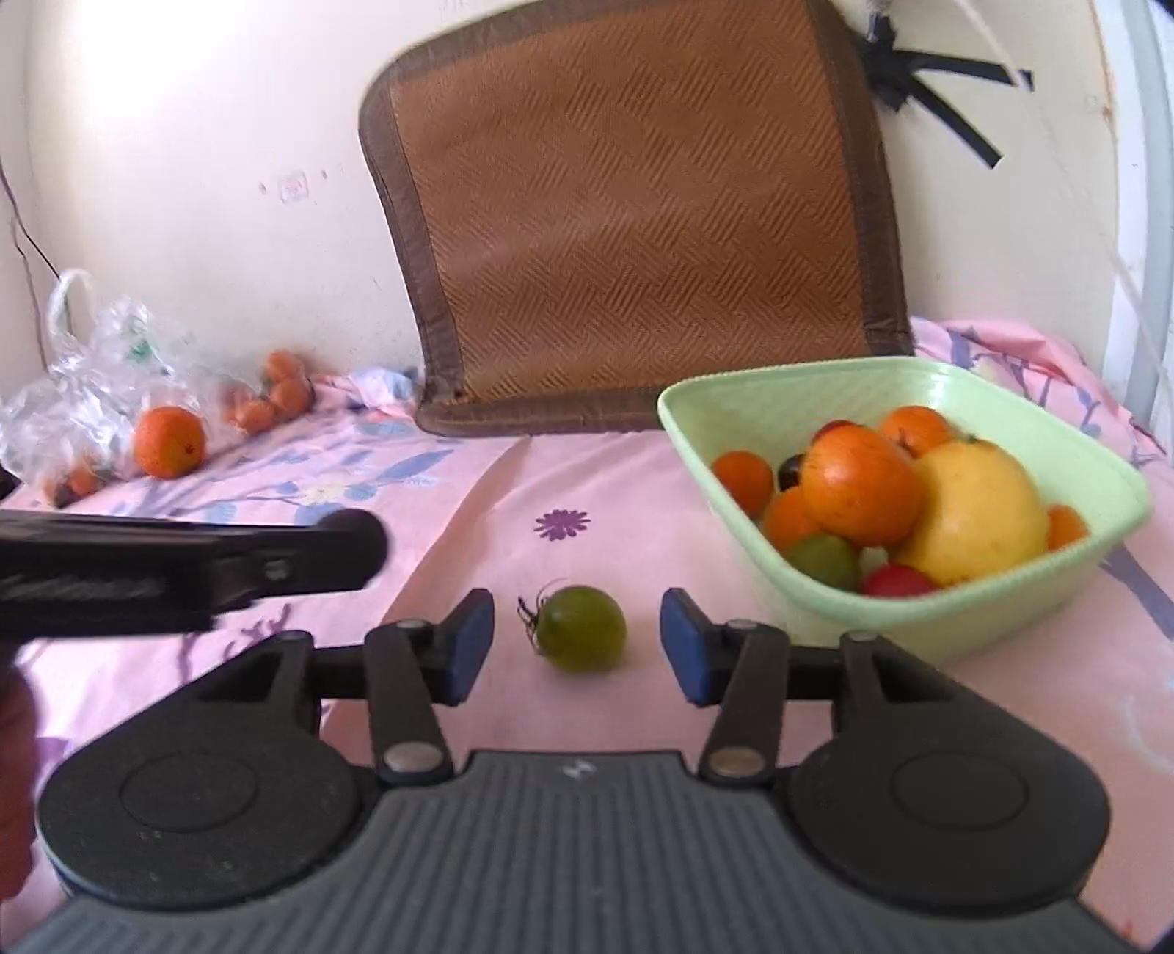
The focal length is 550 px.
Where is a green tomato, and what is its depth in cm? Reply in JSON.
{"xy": [582, 630], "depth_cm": 16.4}
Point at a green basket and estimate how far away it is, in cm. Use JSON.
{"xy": [975, 624], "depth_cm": 11.0}
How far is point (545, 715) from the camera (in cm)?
15.9
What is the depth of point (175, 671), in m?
0.18
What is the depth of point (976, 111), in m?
0.27
